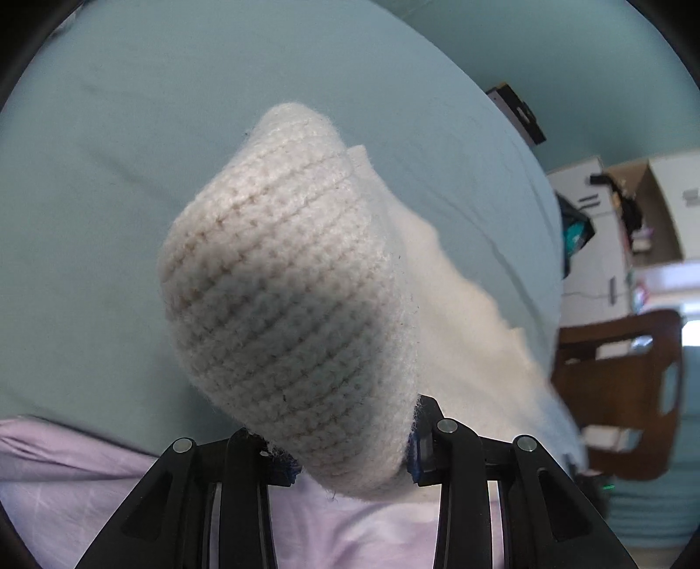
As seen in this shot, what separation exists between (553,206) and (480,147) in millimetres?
597

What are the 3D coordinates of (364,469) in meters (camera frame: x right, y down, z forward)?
(0.004, 0.056, 0.080)

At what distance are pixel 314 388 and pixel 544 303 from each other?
0.861 metres

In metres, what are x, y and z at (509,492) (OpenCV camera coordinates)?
(0.051, 0.061, 0.062)

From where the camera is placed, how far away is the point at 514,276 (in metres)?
0.581

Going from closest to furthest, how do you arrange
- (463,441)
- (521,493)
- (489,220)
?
(521,493) → (463,441) → (489,220)

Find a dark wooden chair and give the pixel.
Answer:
(626,385)

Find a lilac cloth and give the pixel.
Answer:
(110, 482)

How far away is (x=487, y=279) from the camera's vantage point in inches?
20.20

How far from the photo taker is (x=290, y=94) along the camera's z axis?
33.4 centimetres

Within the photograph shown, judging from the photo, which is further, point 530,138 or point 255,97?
point 530,138

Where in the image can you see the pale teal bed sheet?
(110, 197)

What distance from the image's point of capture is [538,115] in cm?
113.2

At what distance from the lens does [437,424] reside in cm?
8.9

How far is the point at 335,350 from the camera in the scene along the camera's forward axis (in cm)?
6.2

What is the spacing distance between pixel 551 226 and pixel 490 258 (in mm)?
593

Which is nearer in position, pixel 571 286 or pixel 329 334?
pixel 329 334

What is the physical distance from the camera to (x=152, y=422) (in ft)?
0.684

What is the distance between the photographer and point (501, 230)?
57.7cm

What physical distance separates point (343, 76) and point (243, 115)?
240 mm

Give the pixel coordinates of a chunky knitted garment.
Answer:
(289,297)
